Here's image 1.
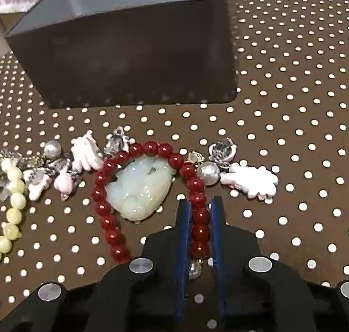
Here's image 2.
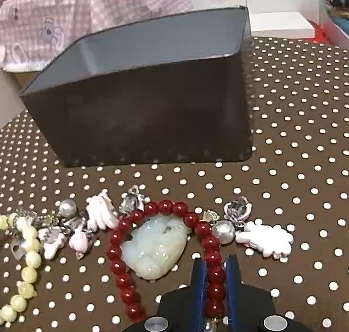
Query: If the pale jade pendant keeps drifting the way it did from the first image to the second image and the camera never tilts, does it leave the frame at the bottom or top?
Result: bottom
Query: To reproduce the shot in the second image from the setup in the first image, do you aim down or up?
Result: up
